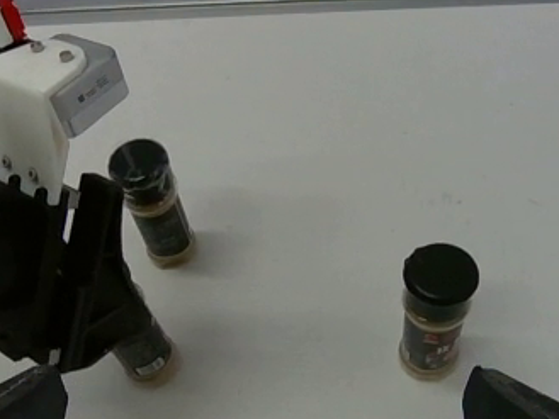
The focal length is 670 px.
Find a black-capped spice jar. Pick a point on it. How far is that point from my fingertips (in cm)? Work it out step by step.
Where the fingertips would meet: at (259, 381), depth: about 14.9 cm
Black-capped spice jar: at (440, 272), depth: about 36.5 cm
Ahead = object depth - fingertip depth = 36.5 - 14.9 = 21.6 cm
Right of the fingertips: about 9.9 cm
Down from the fingertips: about -2.9 cm
Straight-line distance = sqrt(ahead^2 + right^2 + down^2) = sqrt(21.6^2 + 9.9^2 + (-2.9)^2) = 23.9 cm
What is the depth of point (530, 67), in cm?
58.1
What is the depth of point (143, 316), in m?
0.386
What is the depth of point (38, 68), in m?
0.282
